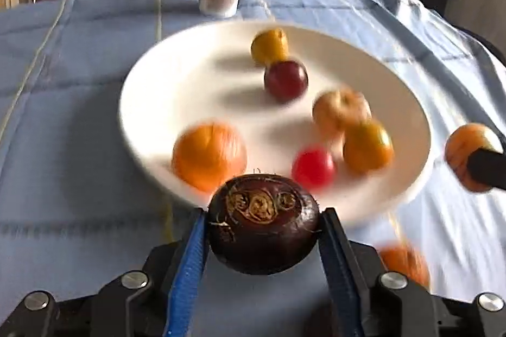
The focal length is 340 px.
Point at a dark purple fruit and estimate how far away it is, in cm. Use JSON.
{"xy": [264, 224], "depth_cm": 10.8}
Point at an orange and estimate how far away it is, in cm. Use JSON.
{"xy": [209, 156], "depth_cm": 19.3}
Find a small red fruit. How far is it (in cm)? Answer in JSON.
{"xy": [312, 166], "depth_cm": 21.5}
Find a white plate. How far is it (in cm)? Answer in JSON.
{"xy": [170, 82], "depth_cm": 28.8}
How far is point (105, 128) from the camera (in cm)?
26.0
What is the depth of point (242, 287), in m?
0.18
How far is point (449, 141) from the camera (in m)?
0.17
